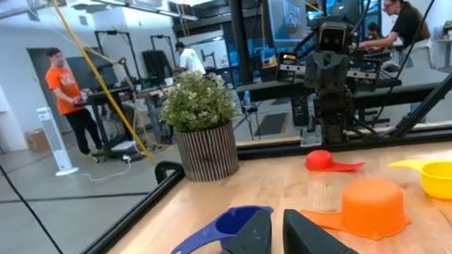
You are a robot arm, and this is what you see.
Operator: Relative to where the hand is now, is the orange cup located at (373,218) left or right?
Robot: Right!
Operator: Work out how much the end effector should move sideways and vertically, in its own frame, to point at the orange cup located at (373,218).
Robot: Shift 5.6 inches right and 5.3 inches down.
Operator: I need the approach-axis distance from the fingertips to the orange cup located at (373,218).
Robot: Around 9.7 inches forward.
